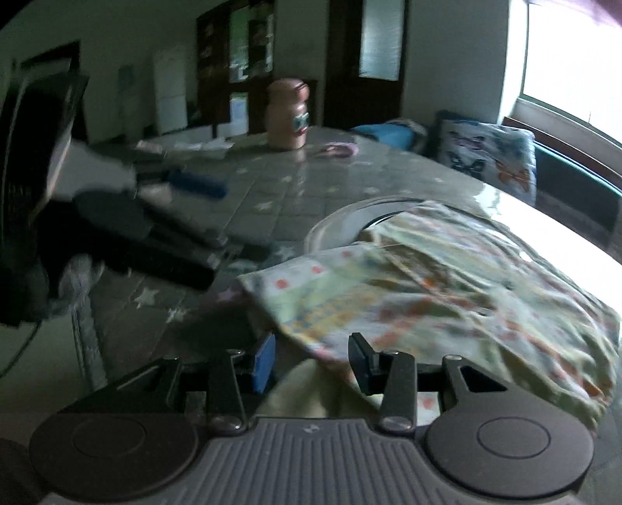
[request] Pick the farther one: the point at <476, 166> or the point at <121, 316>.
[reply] The point at <476, 166>.
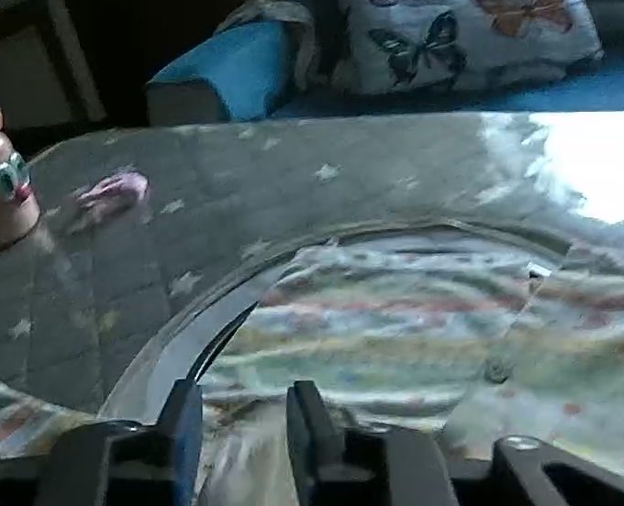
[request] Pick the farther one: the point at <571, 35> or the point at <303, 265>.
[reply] The point at <571, 35>.
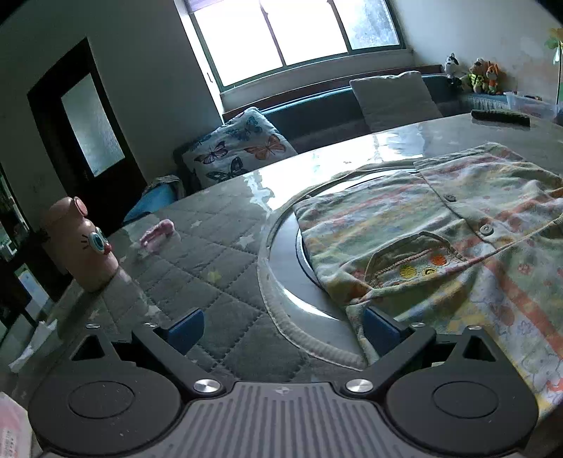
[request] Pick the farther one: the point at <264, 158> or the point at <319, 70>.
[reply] The point at <319, 70>.
